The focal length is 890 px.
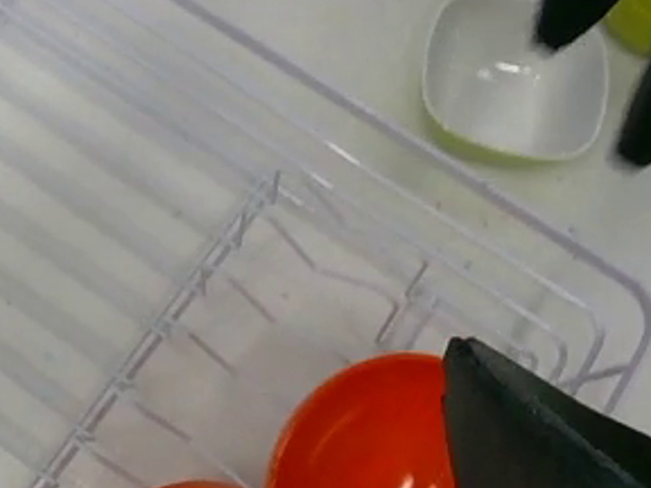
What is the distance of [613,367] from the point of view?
0.497m

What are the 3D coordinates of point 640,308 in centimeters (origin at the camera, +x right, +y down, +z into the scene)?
(17.4, 3.6, 50.8)

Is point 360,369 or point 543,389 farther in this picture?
point 360,369

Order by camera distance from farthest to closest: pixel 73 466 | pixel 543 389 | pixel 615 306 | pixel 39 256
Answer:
pixel 615 306 → pixel 39 256 → pixel 73 466 → pixel 543 389

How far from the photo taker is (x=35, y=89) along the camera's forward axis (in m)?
0.503

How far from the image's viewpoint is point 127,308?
1.525 feet

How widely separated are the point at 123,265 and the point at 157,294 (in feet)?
0.082

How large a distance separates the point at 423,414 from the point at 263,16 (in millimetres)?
287

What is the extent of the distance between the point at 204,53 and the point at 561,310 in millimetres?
254

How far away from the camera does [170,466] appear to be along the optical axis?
1.440ft

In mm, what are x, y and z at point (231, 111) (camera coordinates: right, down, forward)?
(-56, -77, 516)

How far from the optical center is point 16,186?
480 mm

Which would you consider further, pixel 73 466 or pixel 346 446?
pixel 73 466

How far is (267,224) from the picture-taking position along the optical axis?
0.495m

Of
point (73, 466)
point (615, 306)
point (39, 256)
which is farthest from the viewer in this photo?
point (615, 306)

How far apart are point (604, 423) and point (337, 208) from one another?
400 mm

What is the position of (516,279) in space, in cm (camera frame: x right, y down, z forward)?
(10.5, 2.0, 50.7)

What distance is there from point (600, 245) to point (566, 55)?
0.368ft

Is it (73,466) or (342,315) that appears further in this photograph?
(342,315)

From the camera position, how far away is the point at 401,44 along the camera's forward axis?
55.0 centimetres

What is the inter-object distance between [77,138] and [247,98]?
10.2 centimetres

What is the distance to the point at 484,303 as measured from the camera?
0.498 metres

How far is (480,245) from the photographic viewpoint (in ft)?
1.673
